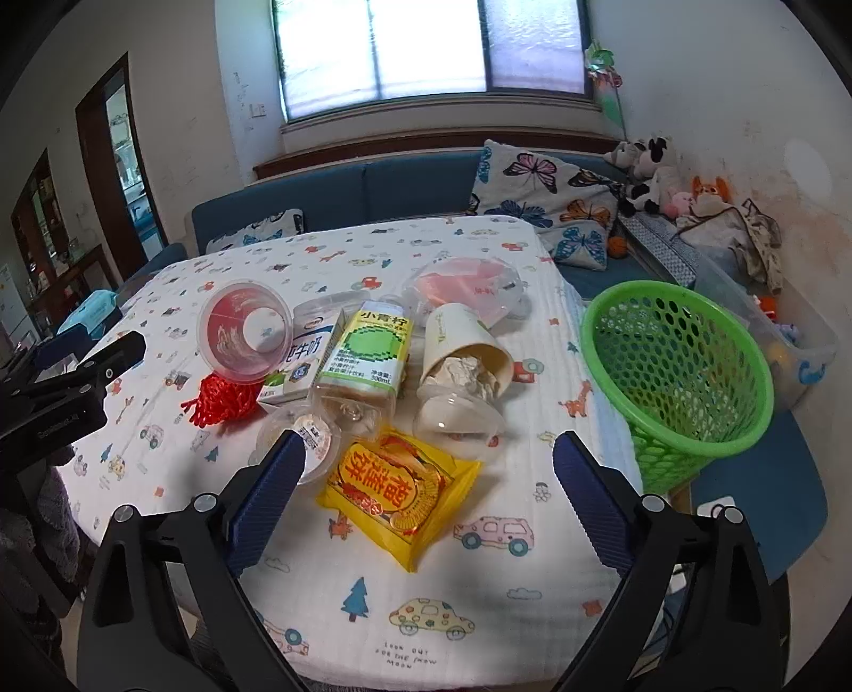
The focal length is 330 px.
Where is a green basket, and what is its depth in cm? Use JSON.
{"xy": [672, 361], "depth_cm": 41.0}
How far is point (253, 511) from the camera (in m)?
0.070
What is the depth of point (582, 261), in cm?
103.6
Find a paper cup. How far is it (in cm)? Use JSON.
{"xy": [457, 332], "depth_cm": 25.2}
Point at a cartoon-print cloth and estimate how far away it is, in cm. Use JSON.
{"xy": [492, 609], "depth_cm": 14.8}
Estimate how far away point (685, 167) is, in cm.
84.4
